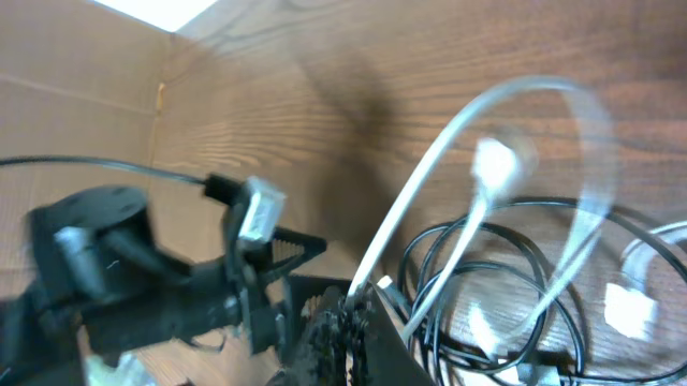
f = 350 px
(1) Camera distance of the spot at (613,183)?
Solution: It's roughly 221 millimetres from the lens.
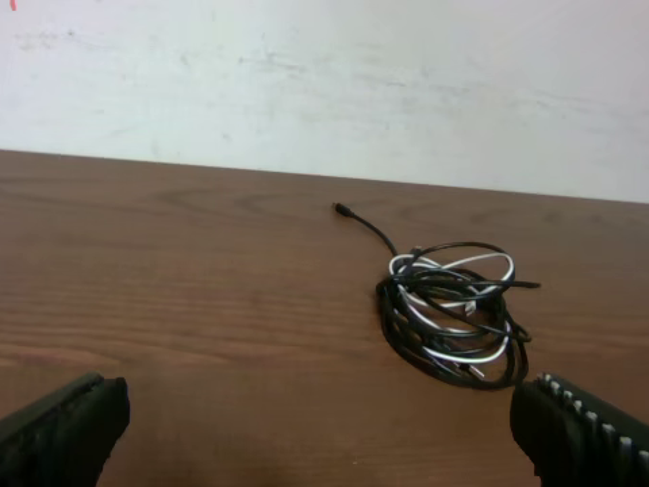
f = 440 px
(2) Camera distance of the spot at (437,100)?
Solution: It's roughly 593 millimetres from the lens.
